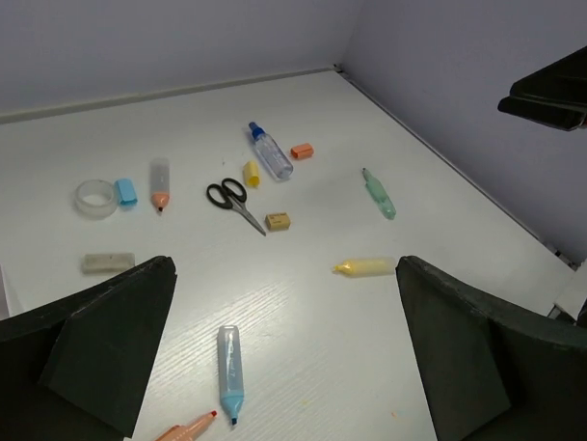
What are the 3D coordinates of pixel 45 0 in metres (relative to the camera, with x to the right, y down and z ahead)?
(-0.332, -0.295, 0.508)

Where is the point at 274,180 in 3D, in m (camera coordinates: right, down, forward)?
(-0.032, -0.065, 0.623)

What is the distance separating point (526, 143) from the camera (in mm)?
730

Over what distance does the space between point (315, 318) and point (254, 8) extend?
58.8 cm

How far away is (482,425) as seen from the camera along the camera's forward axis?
8.2cm

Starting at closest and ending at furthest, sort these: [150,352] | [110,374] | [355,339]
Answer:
[110,374]
[150,352]
[355,339]

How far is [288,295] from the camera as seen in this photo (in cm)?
49.0

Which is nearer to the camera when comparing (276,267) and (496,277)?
(276,267)

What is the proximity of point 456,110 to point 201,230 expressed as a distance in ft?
2.03

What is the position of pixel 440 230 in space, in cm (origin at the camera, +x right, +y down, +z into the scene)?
(25.8, 1.7, 65.9)

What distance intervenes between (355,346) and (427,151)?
0.52 meters

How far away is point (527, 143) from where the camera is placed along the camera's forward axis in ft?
2.39

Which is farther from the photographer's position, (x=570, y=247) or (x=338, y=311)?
(x=570, y=247)

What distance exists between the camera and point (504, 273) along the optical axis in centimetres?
63.3

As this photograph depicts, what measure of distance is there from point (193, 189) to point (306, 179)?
0.19m

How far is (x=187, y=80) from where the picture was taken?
74.2cm

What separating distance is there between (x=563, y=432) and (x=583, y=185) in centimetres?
79.9

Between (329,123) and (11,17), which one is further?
(329,123)

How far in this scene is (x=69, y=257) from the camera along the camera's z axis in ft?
1.45

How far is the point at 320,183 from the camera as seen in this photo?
25.56 inches

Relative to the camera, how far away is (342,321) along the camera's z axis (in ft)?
1.59

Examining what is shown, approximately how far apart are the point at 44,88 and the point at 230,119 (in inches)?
11.55

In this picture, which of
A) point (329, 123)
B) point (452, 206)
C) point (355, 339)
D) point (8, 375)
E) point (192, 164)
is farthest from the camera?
point (329, 123)
